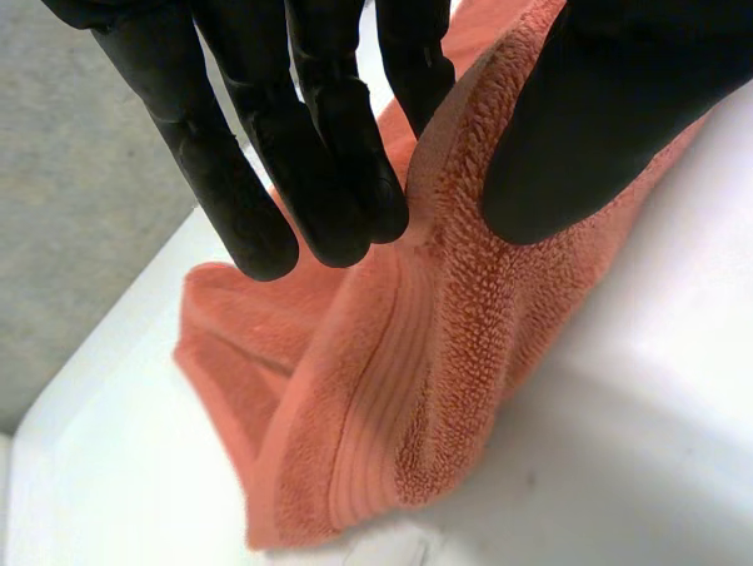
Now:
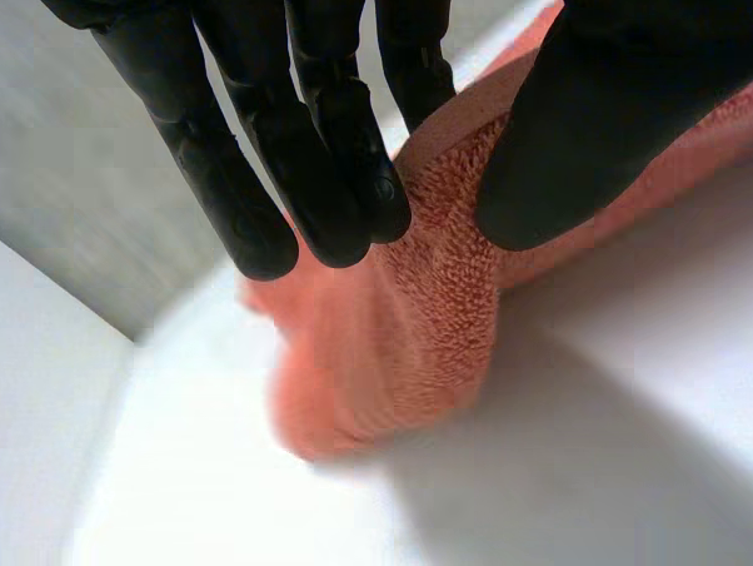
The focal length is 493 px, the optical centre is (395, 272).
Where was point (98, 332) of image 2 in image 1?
out of view
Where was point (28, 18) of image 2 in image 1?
out of view
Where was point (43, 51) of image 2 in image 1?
out of view
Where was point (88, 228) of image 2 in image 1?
out of view
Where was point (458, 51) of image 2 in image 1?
hidden
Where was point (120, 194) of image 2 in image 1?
out of view
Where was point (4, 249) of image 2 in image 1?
out of view
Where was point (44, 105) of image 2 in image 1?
out of view
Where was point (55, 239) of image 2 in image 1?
out of view
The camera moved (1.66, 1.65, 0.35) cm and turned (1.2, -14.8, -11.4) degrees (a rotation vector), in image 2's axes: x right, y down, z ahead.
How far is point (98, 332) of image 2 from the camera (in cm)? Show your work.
In image 1: out of view, so can't triangulate
Estimated depth ≈ 61.6 cm
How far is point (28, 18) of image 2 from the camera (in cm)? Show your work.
In image 1: out of view, so can't triangulate
Estimated depth ≈ 54.4 cm
